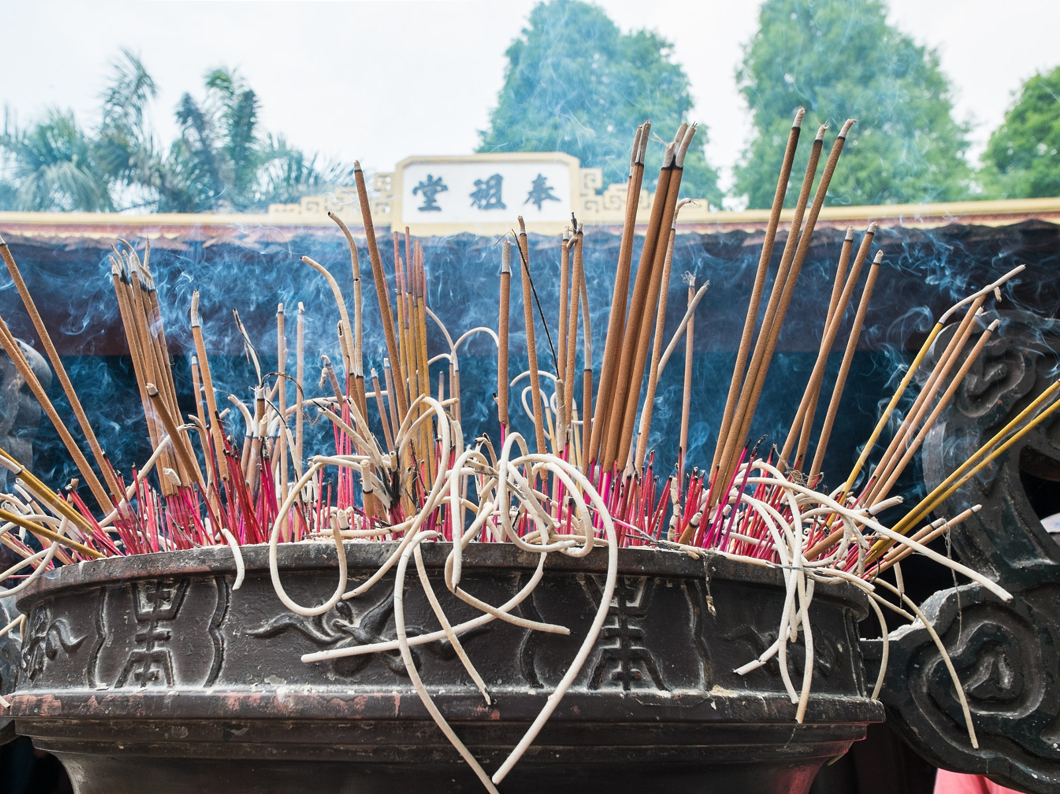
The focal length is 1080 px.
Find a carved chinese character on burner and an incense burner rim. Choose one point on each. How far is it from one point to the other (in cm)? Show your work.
Carved chinese character on burner: at (153, 634), depth: about 90.9 cm
Incense burner rim: at (428, 549), depth: about 84.4 cm
Difference across the image: about 24.7 cm
Depth difference = 90.9 - 84.4 = 6.5 cm
Straight-line distance = sqrt(difference across the image^2 + depth difference^2) = sqrt(24.7^2 + 6.5^2) = 25.5 cm
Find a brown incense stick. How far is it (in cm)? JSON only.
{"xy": [753, 306], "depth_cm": 99.7}
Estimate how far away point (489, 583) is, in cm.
86.4
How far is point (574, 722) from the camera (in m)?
0.823
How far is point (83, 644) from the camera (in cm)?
95.4
